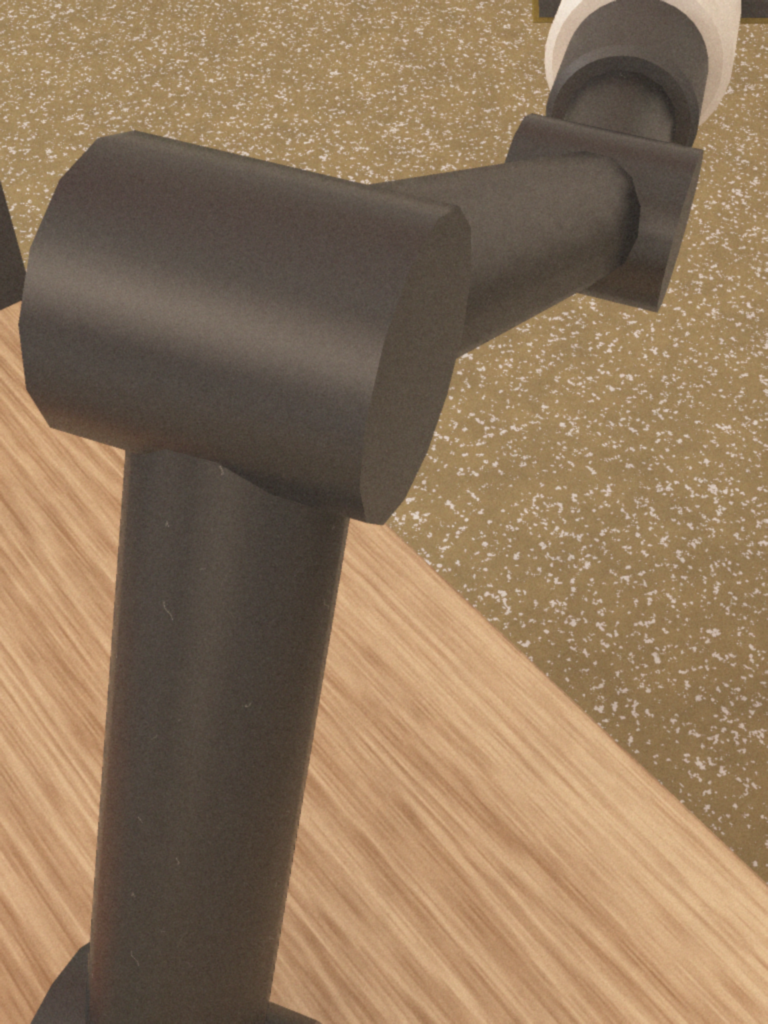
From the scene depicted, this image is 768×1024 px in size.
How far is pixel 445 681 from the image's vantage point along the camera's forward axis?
49.1 centimetres

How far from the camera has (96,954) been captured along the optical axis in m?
0.271

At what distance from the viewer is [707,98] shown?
51.7 cm

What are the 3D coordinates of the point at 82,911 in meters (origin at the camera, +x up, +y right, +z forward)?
(-0.142, -0.107, 0.429)

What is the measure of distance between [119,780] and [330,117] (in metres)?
1.831

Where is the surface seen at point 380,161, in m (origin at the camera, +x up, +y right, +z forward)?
(0.542, -0.005, 1.865)

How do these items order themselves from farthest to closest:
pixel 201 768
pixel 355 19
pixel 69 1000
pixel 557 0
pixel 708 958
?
pixel 355 19 > pixel 557 0 > pixel 708 958 > pixel 69 1000 > pixel 201 768

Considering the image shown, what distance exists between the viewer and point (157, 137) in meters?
0.215

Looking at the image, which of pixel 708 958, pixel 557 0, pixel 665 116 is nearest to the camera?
pixel 708 958

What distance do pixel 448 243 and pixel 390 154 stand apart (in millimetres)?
1749

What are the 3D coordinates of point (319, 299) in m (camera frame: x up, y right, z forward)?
(0.033, -0.010, 0.186)

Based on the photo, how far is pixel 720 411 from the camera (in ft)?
5.003

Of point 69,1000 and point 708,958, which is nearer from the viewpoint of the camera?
point 69,1000

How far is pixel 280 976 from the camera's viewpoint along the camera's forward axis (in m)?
0.415

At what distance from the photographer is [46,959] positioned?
418mm

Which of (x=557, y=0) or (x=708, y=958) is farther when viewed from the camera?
(x=557, y=0)

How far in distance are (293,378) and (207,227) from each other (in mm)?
29

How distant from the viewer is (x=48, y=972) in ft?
1.362

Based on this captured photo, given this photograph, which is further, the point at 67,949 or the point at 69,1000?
the point at 67,949

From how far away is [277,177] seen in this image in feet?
0.661

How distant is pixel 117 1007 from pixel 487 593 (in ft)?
3.566

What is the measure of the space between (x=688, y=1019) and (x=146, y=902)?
23.5cm

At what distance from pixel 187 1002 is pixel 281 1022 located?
44 mm
